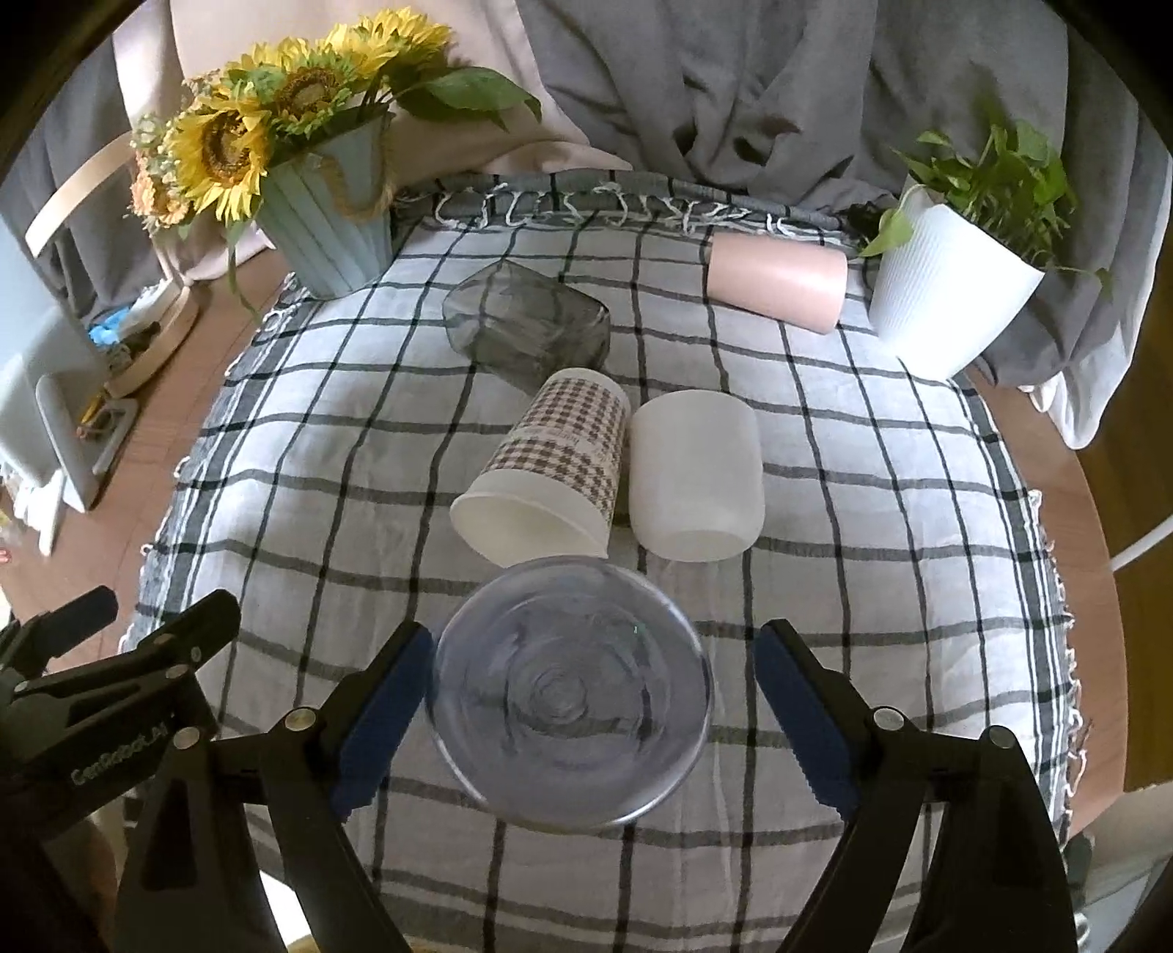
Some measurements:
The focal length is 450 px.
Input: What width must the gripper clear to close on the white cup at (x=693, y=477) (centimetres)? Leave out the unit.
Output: 6.2
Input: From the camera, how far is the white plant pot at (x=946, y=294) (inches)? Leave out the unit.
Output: 9.3
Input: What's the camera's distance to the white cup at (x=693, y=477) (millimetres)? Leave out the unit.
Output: 190
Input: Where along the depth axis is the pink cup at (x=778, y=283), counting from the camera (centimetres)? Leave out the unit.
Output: 28.8
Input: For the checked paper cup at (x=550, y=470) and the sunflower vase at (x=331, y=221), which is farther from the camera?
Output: sunflower vase
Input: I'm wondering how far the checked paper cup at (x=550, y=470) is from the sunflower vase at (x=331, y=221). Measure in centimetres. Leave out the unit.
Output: 30.7
